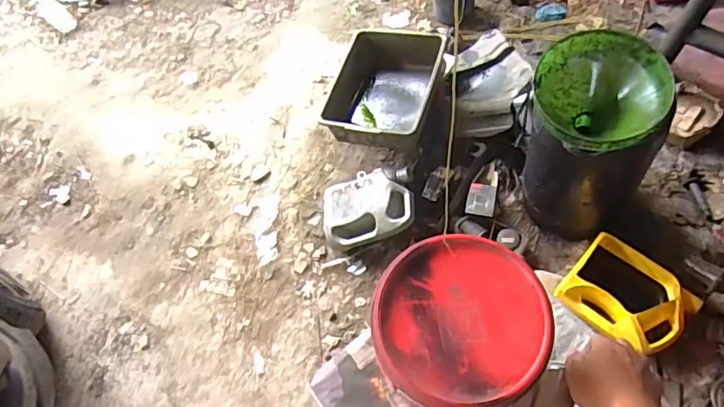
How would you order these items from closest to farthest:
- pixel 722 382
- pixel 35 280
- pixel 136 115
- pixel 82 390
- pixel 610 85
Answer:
pixel 610 85 → pixel 722 382 → pixel 82 390 → pixel 35 280 → pixel 136 115

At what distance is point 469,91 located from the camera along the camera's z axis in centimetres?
173.8

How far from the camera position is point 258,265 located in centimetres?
163.2

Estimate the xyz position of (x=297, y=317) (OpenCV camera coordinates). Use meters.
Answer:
(-0.192, 0.341, 1.549)

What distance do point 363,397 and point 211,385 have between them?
3.188 feet

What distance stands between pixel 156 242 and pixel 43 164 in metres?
0.599

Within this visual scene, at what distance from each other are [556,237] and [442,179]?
38.1 cm

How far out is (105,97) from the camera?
6.737 ft

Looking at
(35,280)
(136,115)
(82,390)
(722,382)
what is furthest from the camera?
(136,115)

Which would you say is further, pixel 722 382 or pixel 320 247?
pixel 320 247

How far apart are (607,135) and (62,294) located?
1.626 metres

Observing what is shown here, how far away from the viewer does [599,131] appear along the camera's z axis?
109.4 centimetres

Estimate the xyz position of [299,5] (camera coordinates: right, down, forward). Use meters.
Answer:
(-0.252, -0.802, 2.166)

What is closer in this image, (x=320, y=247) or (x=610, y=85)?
(x=610, y=85)

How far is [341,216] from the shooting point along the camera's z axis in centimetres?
152.3

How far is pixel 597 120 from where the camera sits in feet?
3.558

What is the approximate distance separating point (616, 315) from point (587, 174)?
36.6cm

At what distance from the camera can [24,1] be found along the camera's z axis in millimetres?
2386

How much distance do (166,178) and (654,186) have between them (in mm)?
1579

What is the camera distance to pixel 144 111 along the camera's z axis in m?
1.980

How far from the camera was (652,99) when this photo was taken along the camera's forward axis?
3.220 ft

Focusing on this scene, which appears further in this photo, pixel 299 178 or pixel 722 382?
pixel 299 178

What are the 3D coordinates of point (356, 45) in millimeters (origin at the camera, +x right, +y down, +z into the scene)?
(-13, -479, 1605)
